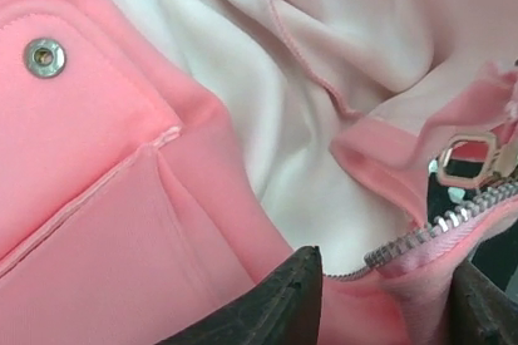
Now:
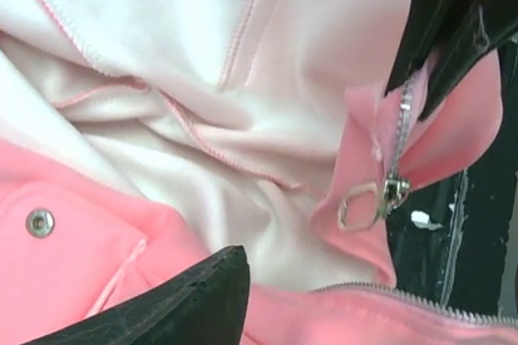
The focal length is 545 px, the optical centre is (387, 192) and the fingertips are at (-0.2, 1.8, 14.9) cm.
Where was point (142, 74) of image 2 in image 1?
out of view
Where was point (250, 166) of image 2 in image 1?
[318, 70]
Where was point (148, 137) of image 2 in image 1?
out of view
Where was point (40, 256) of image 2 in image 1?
[33, 103]
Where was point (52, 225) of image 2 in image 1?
[61, 66]
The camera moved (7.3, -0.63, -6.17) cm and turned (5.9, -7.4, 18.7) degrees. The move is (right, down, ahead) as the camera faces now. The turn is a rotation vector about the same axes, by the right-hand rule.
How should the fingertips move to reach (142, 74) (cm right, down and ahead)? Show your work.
Match in image 1: out of view, so can't triangulate
Estimated depth ≈ 29.4 cm
Right of the camera = (x - centre x) × depth / focal length = (142 - 387) × 29.4 / 545 = -13.2 cm
Down from the camera = (y - centre y) × depth / focal length = (74 - 192) × 29.4 / 545 = -6.4 cm
Offset = (right, down, depth) - fingertips = (-13.2, -6.4, 29.4) - (-0.2, 1.8, 14.9) = (-13.0, -8.2, 14.5) cm
Between the fingers? no
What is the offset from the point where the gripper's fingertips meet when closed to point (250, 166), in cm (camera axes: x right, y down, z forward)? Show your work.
Match in image 1: (318, 70)
Lens distortion: small
Corrected for the turn = (318, 70) rotated by (-5.9, 7.4, -18.7) degrees = (363, 144)
Parallax in x = 363 - 250 = 113 px
Pixels from centre = 363 - 387 = -24 px
Depth = (focal length × move right - pixels from centre × move ahead) / parallax = (545 × 7.3 - (-24) × (-6.17)) / 113 = (3978.5 - 148.08) / 113 = 3830.42 / 113 = 33.9 cm
Right of the camera = (x - centre x) × depth / focal length = (250 - 387) × 33.9 / 545 = -8.5 cm
Down from the camera = (y - centre y) × depth / focal length = (166 - 192) × 33.9 / 545 = -1.6 cm
Offset = (right, down, depth) - fingertips = (-8.5, -1.6, 33.9) - (-0.2, 1.8, 14.9) = (-8.3, -3.4, 19.0) cm
Between the fingers? no
